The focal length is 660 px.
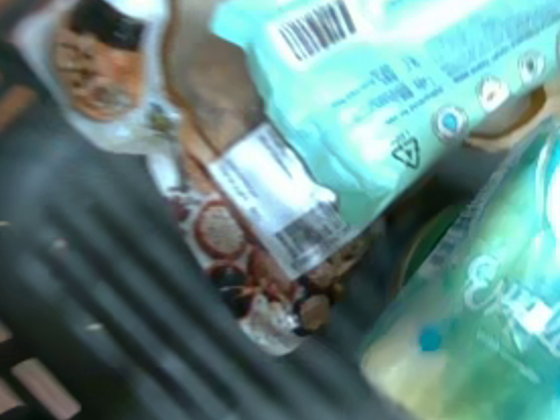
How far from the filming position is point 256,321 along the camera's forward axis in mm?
244

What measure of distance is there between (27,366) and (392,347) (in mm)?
148

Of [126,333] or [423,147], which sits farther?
[126,333]

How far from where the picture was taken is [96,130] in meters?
0.237

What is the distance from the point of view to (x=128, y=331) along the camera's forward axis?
10.39 inches

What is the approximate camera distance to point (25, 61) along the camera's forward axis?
0.756 ft

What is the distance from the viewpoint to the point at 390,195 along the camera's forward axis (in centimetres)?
20.6

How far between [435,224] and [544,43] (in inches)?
2.98

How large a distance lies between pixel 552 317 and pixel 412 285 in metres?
0.034

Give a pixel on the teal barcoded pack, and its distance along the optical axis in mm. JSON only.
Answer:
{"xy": [404, 21], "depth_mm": 213}

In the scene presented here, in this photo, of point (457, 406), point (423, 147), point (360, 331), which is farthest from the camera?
point (360, 331)

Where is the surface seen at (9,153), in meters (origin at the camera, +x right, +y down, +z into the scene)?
(-0.098, -0.021, 0.259)

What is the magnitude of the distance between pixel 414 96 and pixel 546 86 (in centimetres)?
7.0

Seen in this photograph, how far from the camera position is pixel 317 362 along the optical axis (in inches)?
10.13

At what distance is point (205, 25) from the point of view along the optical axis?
227 mm

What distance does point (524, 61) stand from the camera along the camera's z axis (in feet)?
0.703

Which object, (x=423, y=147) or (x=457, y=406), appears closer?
(x=457, y=406)

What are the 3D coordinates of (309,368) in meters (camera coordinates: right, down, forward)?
(0.012, 0.062, 0.258)
